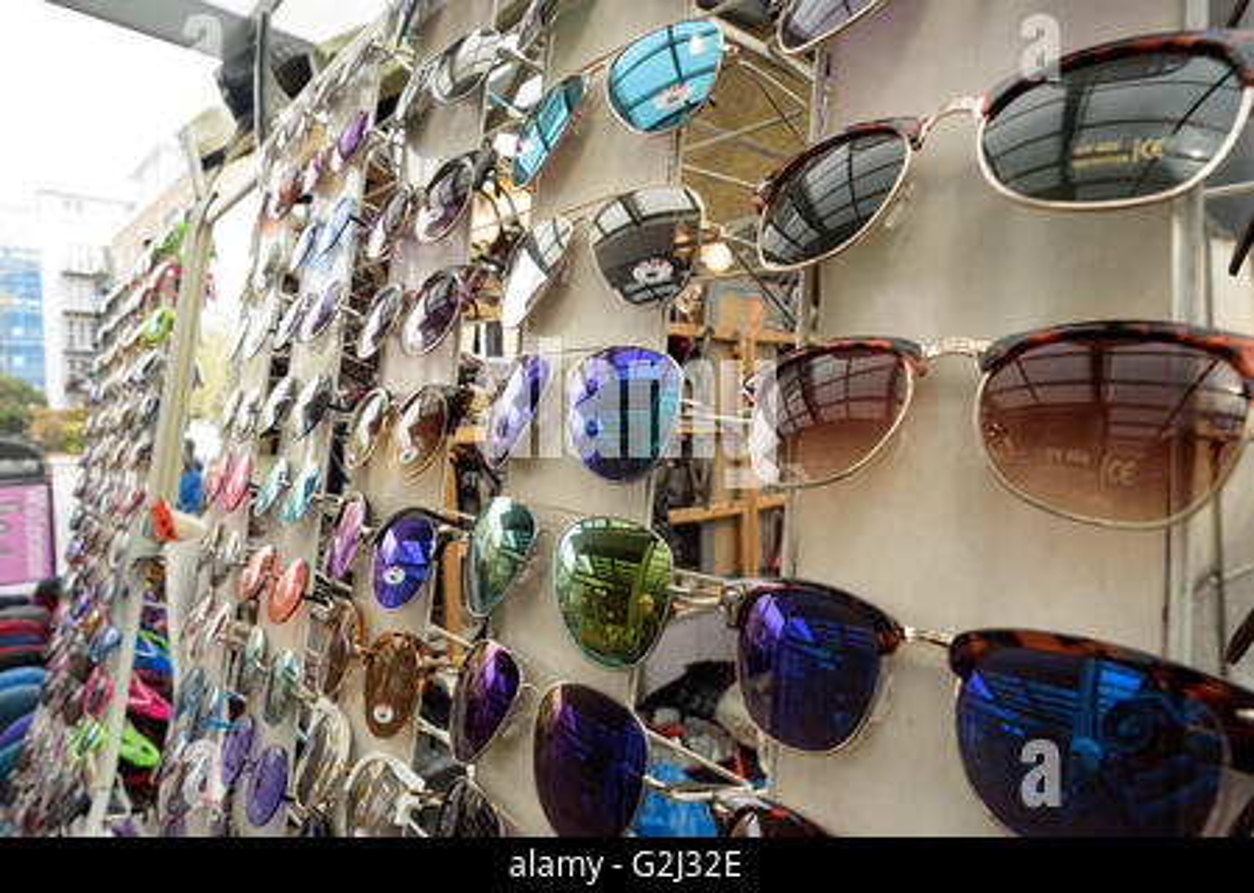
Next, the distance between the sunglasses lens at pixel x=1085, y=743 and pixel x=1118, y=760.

0.7 cm

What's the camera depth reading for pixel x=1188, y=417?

14.9 cm

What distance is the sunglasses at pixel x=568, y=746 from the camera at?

24.3 cm

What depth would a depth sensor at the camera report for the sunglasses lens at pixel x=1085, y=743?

15.3 cm

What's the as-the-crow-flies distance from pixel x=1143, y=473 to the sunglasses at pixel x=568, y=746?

19.3 cm

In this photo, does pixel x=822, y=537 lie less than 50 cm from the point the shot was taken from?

yes

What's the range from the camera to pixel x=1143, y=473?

15.3 cm

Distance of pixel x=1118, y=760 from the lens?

15.1 cm

